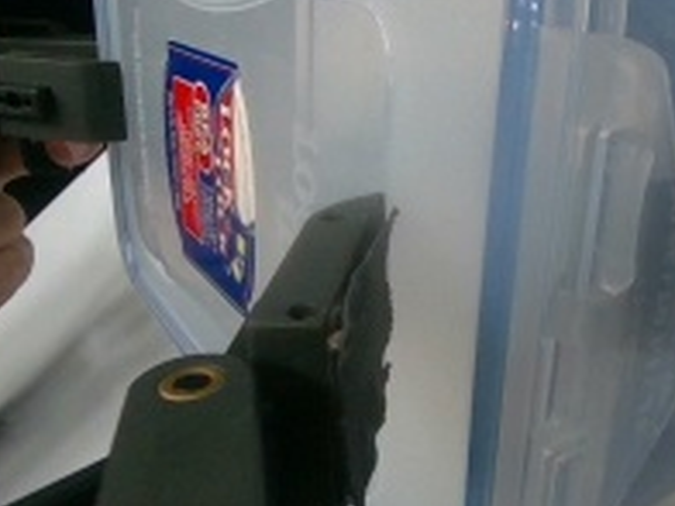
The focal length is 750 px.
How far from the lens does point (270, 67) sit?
15.7 centimetres

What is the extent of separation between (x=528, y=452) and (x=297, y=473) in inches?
1.15

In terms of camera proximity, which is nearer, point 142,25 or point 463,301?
point 463,301

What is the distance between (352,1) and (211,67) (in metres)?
0.088

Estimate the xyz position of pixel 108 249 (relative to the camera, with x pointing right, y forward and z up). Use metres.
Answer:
(-0.127, 0.453, 0.003)

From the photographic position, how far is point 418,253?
0.096 m

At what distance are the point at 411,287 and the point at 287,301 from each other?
26mm

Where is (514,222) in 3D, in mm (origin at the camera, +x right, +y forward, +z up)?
(19, 79, 3)

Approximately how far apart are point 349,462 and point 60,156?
0.231m

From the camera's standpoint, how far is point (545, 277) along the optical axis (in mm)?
81

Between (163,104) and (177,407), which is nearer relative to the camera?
(177,407)

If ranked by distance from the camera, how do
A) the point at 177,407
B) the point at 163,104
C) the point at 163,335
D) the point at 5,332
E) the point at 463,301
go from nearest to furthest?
1. the point at 177,407
2. the point at 463,301
3. the point at 163,104
4. the point at 163,335
5. the point at 5,332

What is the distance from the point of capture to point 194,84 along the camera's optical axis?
0.198 m

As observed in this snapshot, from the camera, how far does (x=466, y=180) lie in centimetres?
8.5

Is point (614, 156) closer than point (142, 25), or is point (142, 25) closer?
point (614, 156)

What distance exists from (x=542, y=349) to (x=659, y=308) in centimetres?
2.0

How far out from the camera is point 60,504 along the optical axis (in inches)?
2.66

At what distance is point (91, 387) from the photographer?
368 mm

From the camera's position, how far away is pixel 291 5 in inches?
5.38

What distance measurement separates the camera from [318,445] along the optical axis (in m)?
0.074

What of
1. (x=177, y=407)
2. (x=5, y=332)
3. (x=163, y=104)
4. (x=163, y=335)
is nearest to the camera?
(x=177, y=407)

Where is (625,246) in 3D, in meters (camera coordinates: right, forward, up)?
(0.034, 0.084, 0.001)
